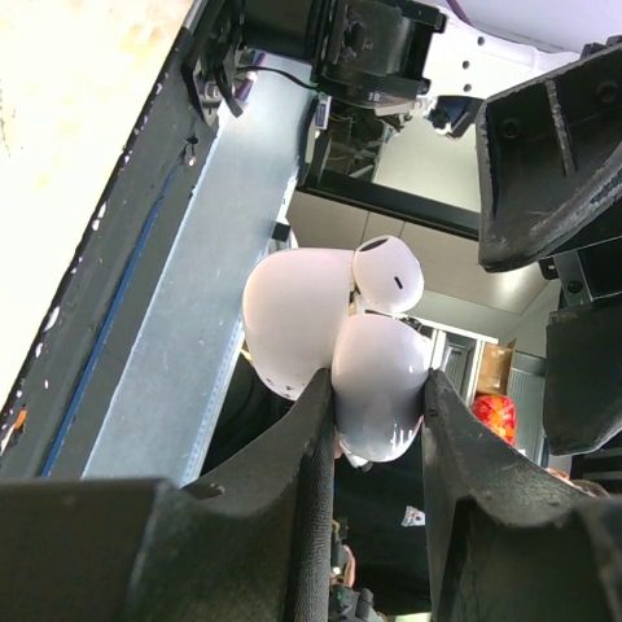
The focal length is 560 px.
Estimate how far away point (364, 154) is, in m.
5.461
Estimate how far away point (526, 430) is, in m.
4.302
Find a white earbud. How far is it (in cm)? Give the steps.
Pixel: (386, 264)
Edge pixels: (370, 240), (406, 311)
Apparent size = √((406 − 370)² + (311 − 240)²) = 80 px
True size ≈ 1.9 cm
Depth = focal length × true size / apparent size = 560 × 1.9 / 80 = 13.3 cm
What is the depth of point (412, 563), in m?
1.175
